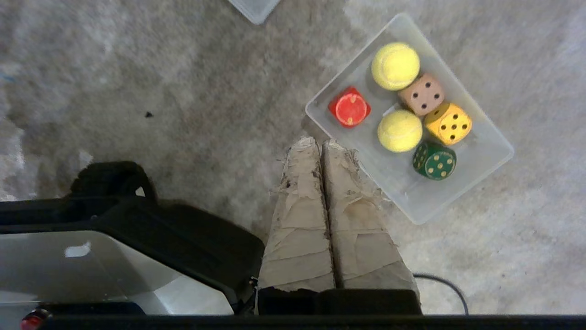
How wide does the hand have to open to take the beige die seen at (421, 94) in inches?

2.0 inches

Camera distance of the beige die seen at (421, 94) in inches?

16.4 inches

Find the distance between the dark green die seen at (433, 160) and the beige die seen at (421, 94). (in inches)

4.1 inches

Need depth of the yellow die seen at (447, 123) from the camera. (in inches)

16.9 inches

